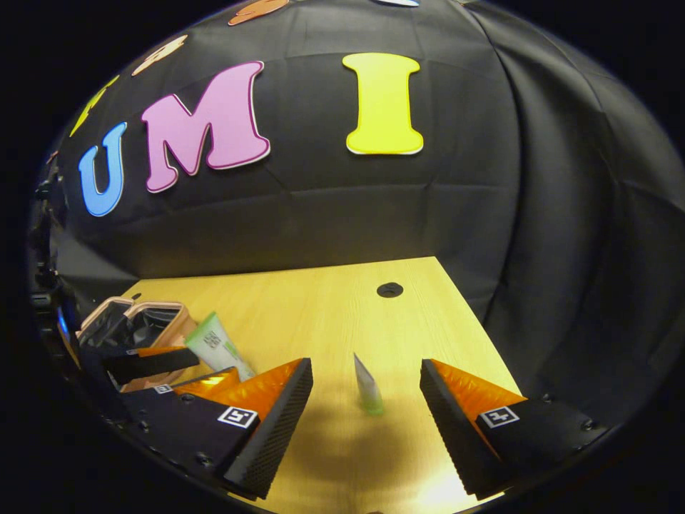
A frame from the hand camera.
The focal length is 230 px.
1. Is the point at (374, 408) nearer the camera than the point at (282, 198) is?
yes
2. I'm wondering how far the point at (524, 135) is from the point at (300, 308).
approximately 75.6 cm
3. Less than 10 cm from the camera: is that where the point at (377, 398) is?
no
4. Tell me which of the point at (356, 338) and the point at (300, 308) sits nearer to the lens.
the point at (356, 338)
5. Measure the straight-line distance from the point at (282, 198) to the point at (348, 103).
approximately 27.4 cm
